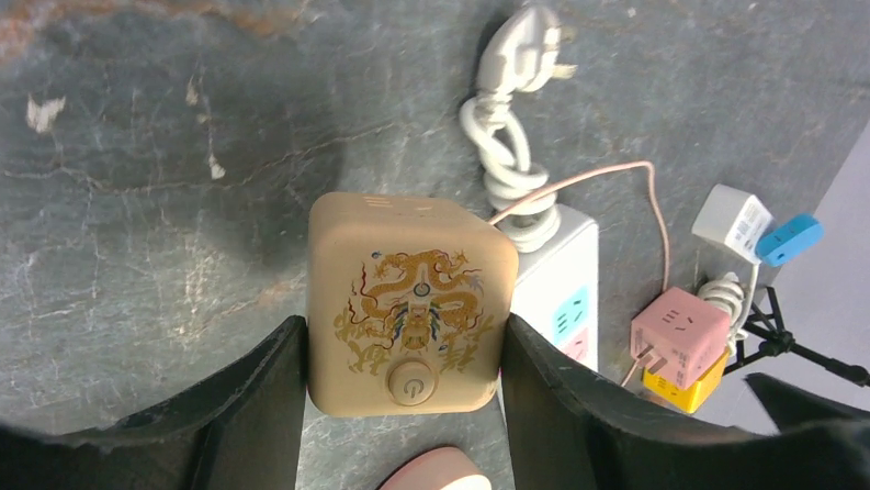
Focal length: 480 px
jaw tip to the tan square plug near (413, 266) distance ... 34 mm.
